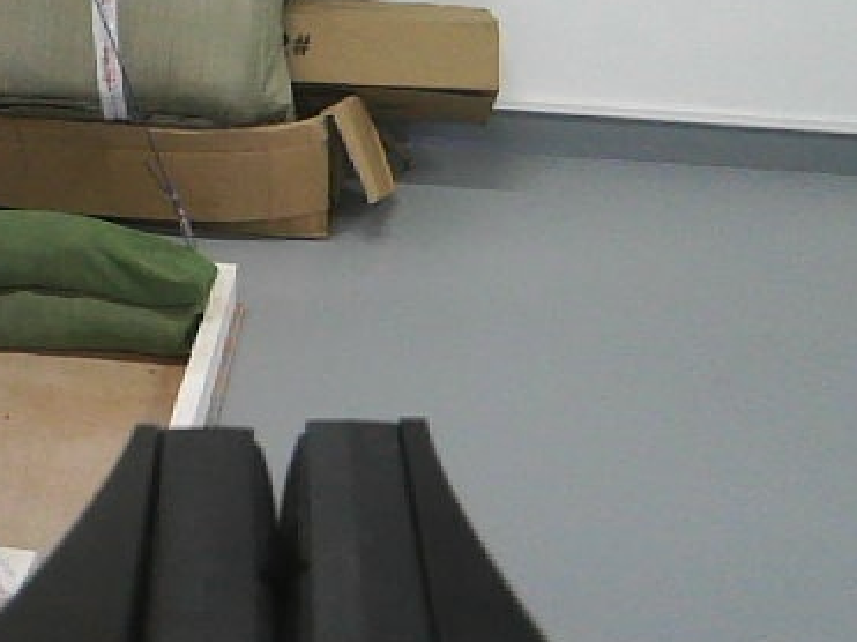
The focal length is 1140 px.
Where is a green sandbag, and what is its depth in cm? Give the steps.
Position in the image: (5, 250)
Edge pixels: (60, 290), (68, 216)
Apparent size = √((68 - 60)² + (290 - 216)²) = 74 px
Physical size ≈ 11.7 cm
Depth = focal length × physical size / apparent size = 1140 × 11.7 / 74 = 180.2 cm
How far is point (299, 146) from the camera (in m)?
2.163
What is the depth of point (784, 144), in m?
2.660
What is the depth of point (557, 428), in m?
1.716
